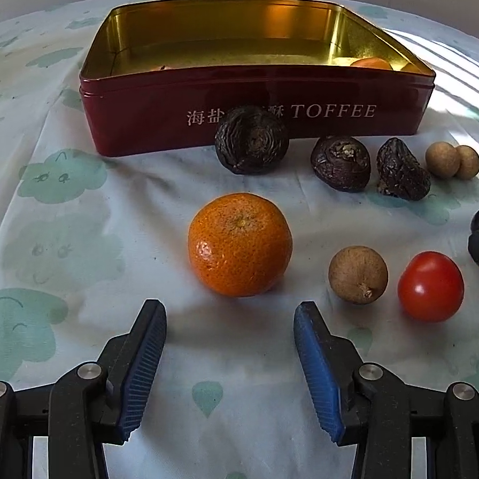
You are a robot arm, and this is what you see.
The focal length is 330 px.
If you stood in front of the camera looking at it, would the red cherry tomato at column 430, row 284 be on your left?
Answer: yes
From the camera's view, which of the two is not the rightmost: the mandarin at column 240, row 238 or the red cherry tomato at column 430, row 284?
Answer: the mandarin
